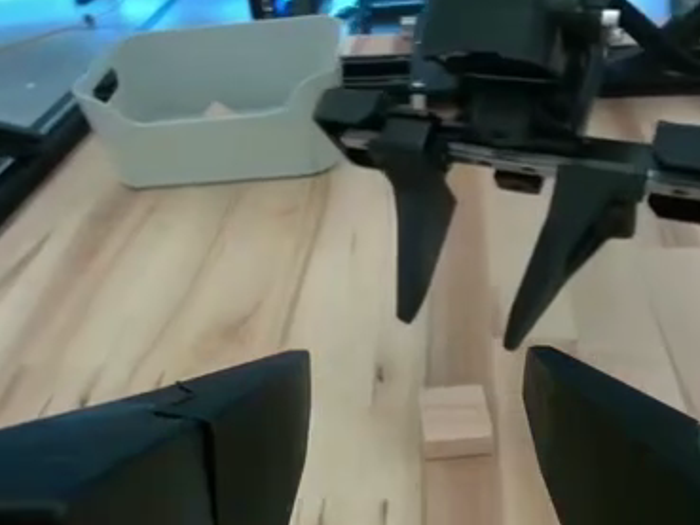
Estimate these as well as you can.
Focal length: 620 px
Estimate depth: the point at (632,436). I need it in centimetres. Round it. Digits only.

7

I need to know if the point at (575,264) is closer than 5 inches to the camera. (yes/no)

no

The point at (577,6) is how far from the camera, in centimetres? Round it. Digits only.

20

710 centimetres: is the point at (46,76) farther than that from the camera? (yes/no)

no

